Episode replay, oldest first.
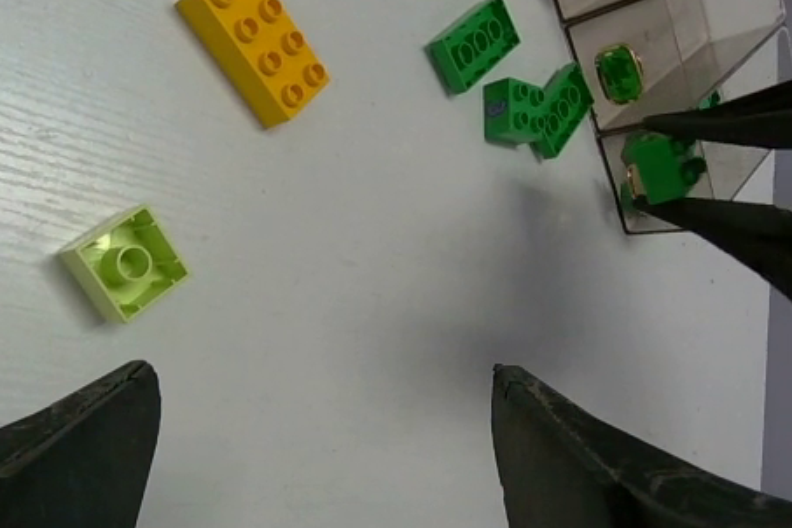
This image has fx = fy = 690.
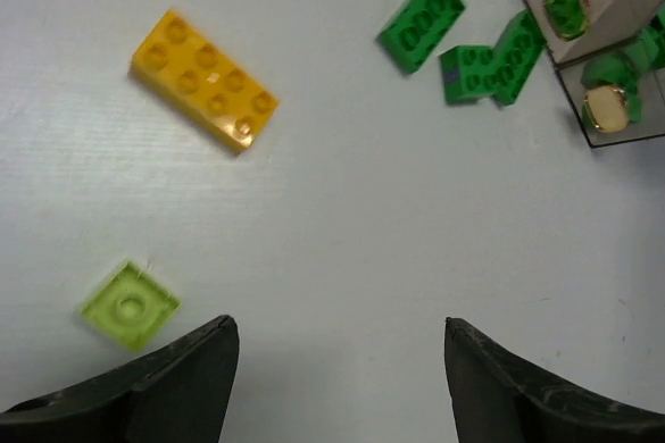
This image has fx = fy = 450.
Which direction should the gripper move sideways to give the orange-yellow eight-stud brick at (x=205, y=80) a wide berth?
right
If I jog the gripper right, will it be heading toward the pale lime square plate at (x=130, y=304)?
nope
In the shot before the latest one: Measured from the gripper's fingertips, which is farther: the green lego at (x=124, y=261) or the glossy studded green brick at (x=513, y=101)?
the glossy studded green brick
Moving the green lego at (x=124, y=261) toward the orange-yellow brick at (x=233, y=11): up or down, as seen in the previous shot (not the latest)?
up
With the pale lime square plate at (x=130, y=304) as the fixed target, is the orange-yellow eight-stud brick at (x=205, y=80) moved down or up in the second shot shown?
down
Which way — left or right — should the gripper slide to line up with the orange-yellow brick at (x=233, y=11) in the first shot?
left
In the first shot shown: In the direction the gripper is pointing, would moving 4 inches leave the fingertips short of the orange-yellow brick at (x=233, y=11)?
yep
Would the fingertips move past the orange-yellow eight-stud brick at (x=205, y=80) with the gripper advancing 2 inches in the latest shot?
nope
